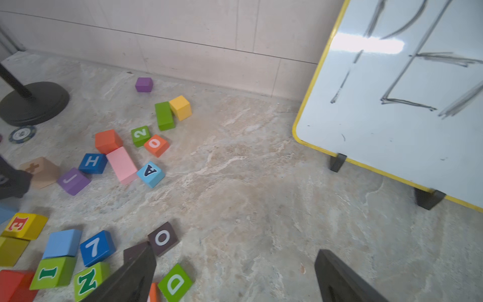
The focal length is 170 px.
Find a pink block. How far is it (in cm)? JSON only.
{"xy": [124, 168], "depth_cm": 28.0}
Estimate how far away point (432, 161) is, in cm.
25.3
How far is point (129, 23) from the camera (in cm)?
38.2
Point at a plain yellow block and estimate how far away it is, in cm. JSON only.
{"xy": [180, 105], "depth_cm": 33.5}
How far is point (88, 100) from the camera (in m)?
0.384
